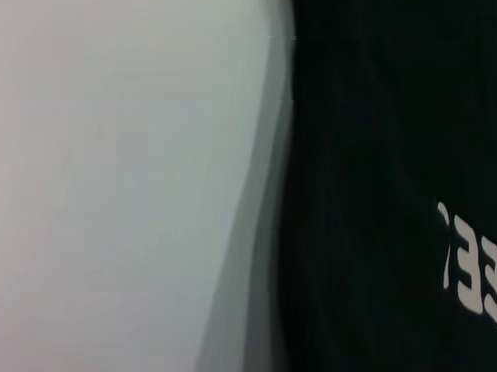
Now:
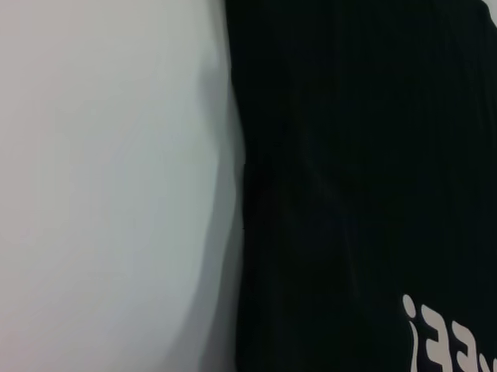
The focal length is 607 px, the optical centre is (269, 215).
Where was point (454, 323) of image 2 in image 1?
[484, 238]
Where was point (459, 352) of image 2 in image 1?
[487, 266]
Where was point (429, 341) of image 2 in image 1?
[460, 250]
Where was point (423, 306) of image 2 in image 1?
[456, 216]
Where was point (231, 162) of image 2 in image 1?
[281, 40]
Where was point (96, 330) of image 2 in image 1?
[156, 176]
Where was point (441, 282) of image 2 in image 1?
[473, 197]
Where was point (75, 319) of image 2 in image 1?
[136, 161]
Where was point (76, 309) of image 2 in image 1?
[137, 152]
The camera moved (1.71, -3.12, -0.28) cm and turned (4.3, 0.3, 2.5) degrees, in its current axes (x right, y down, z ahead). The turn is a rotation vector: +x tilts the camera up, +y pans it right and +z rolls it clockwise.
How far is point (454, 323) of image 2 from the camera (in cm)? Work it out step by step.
Same point in image 1: (484, 238)
Lens distortion: small
Corrected for the turn = (484, 238) rotated by (-4.3, -0.3, -2.5) degrees = (483, 274)
Shift in y = 274 - 323 = -49 px
Pixels from centre = 274 - 215 = 59 px
Depth = (focal length × move down - pixels from centre × move ahead) / shift = (607 × (-3.12) - 59 × (-0.28)) / (-49) = (-1893.84 - (-16.52)) / (-49) = -1877.32 / (-49) = 38.3 cm
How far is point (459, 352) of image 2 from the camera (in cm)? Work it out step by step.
Same point in image 1: (487, 266)
Lens distortion: small
Corrected for the turn = (487, 266) rotated by (-4.3, -0.3, -2.5) degrees = (488, 302)
Shift in y = 302 - 352 = -50 px
Pixels from centre = 302 - 215 = 87 px
Depth = (focal length × move down - pixels from centre × move ahead) / shift = (607 × (-3.12) - 87 × (-0.28)) / (-50) = (-1893.84 - (-24.36)) / (-50) = -1869.48 / (-50) = 37.4 cm
